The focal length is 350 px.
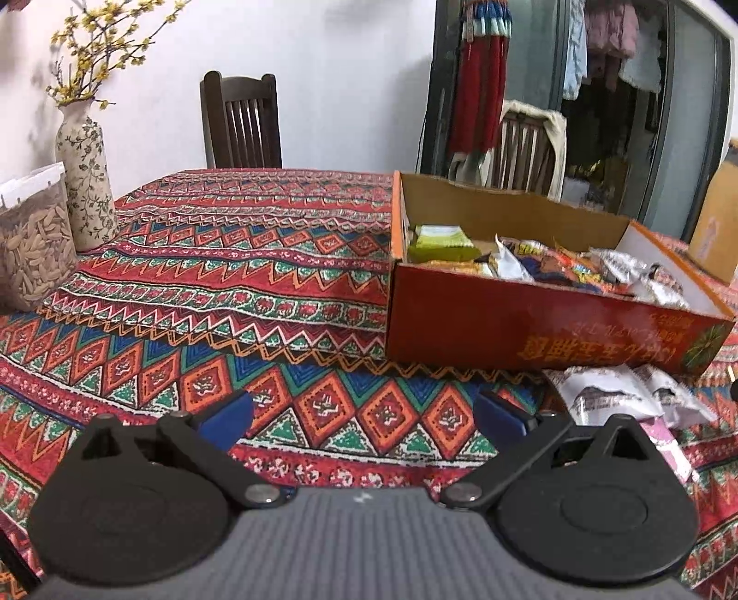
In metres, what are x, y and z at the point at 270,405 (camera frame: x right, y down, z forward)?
(-0.053, 0.055, 0.184)

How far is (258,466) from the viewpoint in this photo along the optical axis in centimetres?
15.1

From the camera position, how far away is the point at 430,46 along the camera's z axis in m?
1.42

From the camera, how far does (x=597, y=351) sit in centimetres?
19.7

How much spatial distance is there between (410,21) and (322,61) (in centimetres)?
52.3

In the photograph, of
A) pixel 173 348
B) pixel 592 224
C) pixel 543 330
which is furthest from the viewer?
pixel 592 224

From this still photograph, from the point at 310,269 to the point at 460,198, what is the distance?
0.19m

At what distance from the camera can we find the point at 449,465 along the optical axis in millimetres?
159

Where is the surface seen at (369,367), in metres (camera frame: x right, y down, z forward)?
(0.003, 0.037, 0.214)

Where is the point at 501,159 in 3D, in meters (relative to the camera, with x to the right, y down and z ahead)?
(0.634, -0.689, 1.406)

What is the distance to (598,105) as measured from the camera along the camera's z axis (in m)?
2.50

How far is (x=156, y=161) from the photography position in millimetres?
561

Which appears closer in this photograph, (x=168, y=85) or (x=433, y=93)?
(x=168, y=85)

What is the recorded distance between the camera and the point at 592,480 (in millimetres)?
54

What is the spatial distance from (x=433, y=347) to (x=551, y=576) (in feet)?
0.57

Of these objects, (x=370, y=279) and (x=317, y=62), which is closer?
(x=370, y=279)

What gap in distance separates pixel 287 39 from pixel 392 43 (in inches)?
27.40

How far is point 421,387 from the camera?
7.96 inches

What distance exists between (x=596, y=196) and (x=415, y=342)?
4019 millimetres

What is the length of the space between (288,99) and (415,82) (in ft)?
2.56

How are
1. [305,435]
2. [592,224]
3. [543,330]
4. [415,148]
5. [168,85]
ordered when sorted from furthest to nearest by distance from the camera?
1. [415,148]
2. [168,85]
3. [592,224]
4. [543,330]
5. [305,435]

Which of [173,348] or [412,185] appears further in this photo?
[412,185]

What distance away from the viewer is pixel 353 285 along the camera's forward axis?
29.1 centimetres
